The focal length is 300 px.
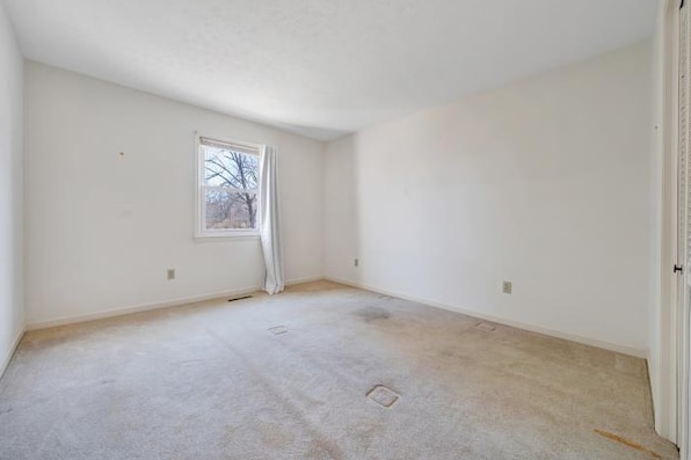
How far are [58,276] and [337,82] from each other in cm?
318

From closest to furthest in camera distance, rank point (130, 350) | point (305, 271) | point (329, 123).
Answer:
point (130, 350) < point (329, 123) < point (305, 271)

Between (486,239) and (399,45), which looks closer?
(399,45)

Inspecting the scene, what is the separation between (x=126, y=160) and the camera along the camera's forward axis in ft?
9.95

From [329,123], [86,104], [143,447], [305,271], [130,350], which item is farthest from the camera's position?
[305,271]

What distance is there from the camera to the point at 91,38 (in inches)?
85.7

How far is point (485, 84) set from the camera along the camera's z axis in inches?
114

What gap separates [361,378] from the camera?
1923 mm

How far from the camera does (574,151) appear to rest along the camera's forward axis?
253cm

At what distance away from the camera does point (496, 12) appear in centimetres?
191

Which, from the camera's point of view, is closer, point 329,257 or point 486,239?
point 486,239

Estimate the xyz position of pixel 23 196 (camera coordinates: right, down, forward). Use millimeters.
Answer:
(-2767, -291, 2468)

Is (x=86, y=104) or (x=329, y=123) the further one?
(x=329, y=123)

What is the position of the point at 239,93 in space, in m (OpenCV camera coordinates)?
(-1.13, -1.45, 3.09)

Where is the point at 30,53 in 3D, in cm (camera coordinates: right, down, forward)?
(-266, -149, 241)

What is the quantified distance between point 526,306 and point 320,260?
3017mm

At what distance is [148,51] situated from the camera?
233 centimetres

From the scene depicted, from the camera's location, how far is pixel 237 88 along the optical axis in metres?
2.97

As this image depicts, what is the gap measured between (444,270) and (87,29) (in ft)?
12.4

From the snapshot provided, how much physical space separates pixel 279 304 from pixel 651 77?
151 inches

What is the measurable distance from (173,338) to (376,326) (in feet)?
5.86

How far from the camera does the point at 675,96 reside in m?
1.38

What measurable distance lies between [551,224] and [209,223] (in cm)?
370
